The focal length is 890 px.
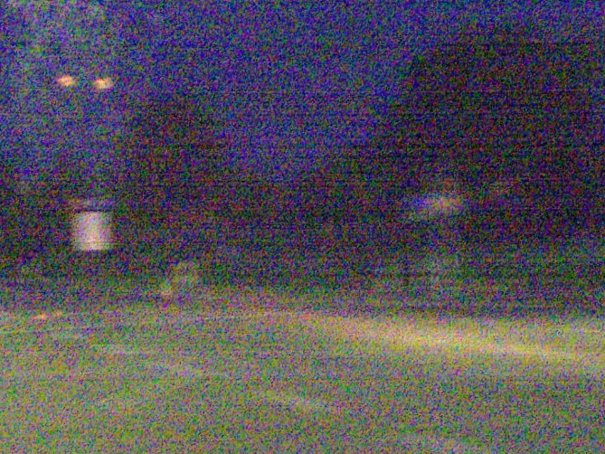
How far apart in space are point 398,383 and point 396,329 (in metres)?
6.92

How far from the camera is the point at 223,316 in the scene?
67.3ft

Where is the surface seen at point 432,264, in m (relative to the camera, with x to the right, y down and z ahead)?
(4.37, 1.21, 29.86)

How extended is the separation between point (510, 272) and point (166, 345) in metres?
16.8

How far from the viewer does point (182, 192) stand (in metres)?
45.8

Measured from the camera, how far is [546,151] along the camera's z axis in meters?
39.7

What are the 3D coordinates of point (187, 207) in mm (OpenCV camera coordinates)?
(-6462, -1053, 50069)

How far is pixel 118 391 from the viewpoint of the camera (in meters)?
9.77

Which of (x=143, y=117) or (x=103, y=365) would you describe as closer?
(x=103, y=365)

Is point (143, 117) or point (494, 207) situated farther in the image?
point (143, 117)

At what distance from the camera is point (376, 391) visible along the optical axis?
9.40m

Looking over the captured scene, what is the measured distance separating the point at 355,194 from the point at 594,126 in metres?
11.9

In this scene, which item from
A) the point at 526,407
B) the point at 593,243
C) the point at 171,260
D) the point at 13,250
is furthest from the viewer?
the point at 13,250

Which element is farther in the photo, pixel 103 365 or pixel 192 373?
pixel 103 365

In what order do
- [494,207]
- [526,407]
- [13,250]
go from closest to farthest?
[526,407] → [494,207] → [13,250]

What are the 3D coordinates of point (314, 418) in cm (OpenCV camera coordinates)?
(11, 166, 795)

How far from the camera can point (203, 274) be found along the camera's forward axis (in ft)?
132

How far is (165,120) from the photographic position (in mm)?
46837

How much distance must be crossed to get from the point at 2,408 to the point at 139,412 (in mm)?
1529

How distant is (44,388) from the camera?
1013 centimetres

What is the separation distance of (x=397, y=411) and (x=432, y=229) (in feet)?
125

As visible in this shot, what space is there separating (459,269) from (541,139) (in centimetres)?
1322

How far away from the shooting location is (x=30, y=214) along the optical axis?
72866 mm
